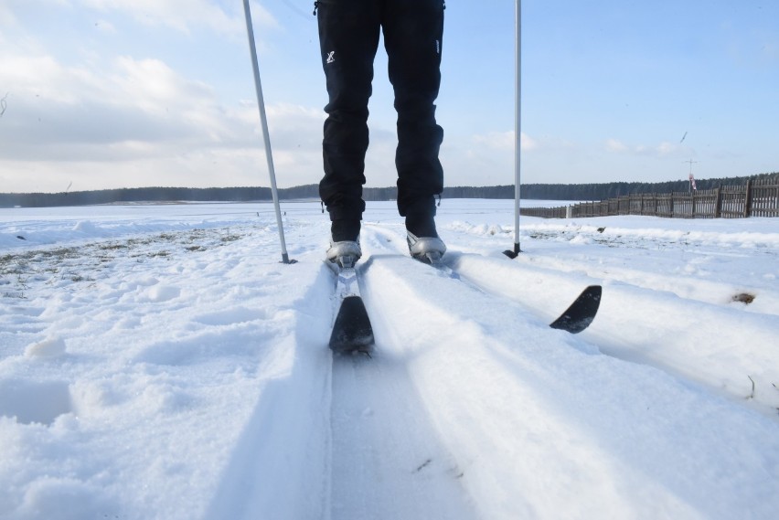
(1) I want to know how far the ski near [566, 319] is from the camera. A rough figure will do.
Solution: approximately 902 millimetres
